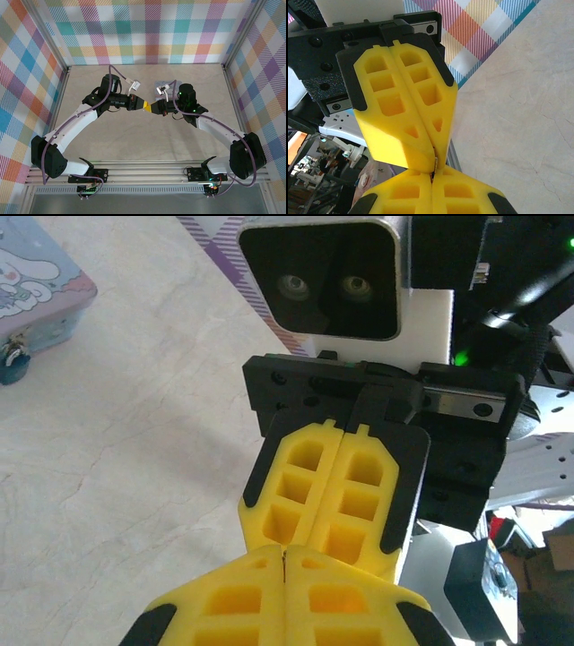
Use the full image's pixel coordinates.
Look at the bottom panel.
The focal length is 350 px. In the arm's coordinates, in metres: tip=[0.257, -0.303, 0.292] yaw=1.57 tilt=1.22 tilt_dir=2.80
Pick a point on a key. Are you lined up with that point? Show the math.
Key: at (283, 560)
Spot straight below the gripper: (34, 644)
Gap right in the image: about -0.009 m, after correcting for the viewing angle (in raw pixels, the point is right of the landing spot)
Gap up in the image: about -0.002 m
Image right, in the arm's axes = (cos(yaw), sin(yaw)) = (cos(1.57), sin(1.57)) = (0.001, 1.000)
Image up, in the arm's axes = (-sin(yaw), cos(yaw)) = (-1.000, 0.001)
Move = gap right * image right + gap up * image up = -0.009 * (0.001, 1.000) + (-0.002) * (-1.000, 0.001) = (0.002, -0.009) m
Target = tip + move = (0.257, -0.303) + (0.002, -0.009) = (0.259, -0.312) m
Distance to move = sqrt(0.002^2 + (-0.009)^2) = 0.009 m
Lined up (within 0.02 m)? 0.009 < 0.02, so yes
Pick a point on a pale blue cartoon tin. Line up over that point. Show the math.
Pale blue cartoon tin: at (36, 283)
Spot straight below the gripper: (34, 644)
Gap right in the image: about -0.110 m
Gap up in the image: about 0.248 m
Image right, in the arm's axes = (cos(yaw), sin(yaw)) = (cos(1.57), sin(1.57)) = (0.001, 1.000)
Image up, in the arm's axes = (-sin(yaw), cos(yaw)) = (-1.000, 0.001)
Move = gap right * image right + gap up * image up = -0.110 * (0.001, 1.000) + 0.248 * (-1.000, 0.001) = (-0.248, -0.110) m
Target = tip + move = (0.257, -0.303) + (-0.248, -0.110) = (0.009, -0.413) m
Distance to move = sqrt((-0.248)^2 + (-0.110)^2) = 0.271 m
Lined up already (within 0.02 m)? 0.271 >= 0.02, so no
